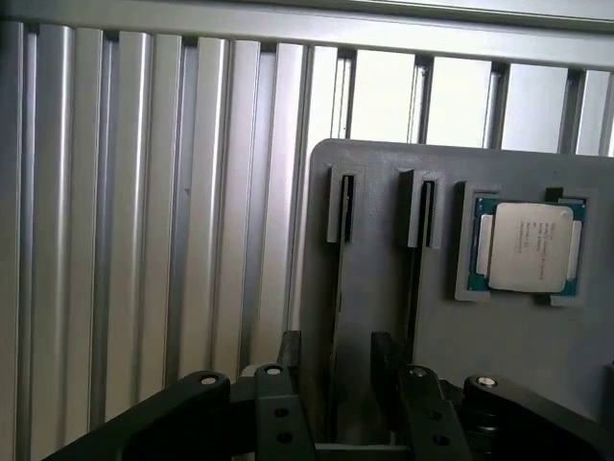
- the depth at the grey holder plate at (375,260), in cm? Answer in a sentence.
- The grey holder plate at (375,260) is at a depth of 19.2 centimetres.
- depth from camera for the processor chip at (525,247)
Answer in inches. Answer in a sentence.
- The estimated depth of the processor chip at (525,247) from the camera is 7.0 inches.
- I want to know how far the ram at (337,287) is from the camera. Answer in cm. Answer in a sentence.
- The ram at (337,287) lies at roughly 18.3 centimetres from the camera.
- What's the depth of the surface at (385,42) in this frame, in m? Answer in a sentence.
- Looking through the camera, the surface at (385,42) is about 0.191 metres away.
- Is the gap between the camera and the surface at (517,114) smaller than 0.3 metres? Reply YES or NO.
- YES
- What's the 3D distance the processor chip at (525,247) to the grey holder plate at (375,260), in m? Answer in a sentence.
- Going straight from the processor chip at (525,247) to the grey holder plate at (375,260) covers 0.070 metres.
